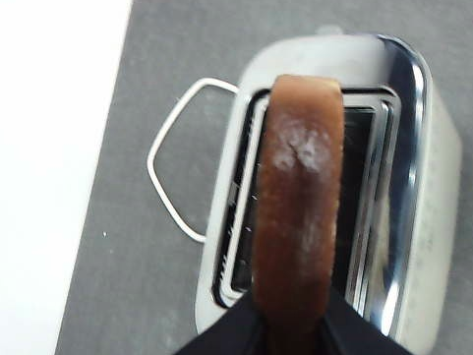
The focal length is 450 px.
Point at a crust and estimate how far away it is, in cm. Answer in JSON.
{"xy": [297, 203], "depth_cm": 8.8}
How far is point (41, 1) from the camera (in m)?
0.591
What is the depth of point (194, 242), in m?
0.584
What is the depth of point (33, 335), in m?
0.625
